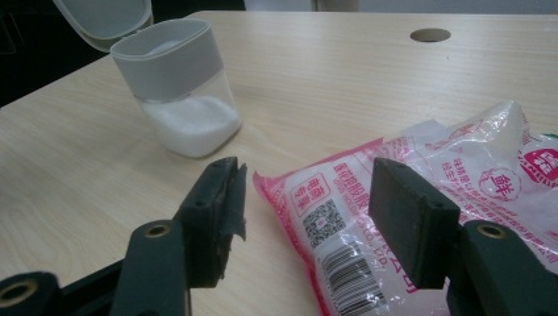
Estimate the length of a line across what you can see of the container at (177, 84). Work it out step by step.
Real size ≈ 8.2 cm
Opposite edges: (127, 81), (205, 21)
Size in pixels = √((205 − 127)² + (81 − 21)²) = 98 px
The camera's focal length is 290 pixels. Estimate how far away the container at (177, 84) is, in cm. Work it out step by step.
Distance = focal length × real size / size in pixels = 290 × 8.2 / 98 = 24.3 cm
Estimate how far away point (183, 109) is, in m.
0.24
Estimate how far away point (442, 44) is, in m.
0.36
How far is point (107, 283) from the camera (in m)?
0.06
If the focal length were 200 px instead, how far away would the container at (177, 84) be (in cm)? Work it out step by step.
Distance = focal length × real size / size in pixels = 200 × 8.2 / 98 = 16.7 cm
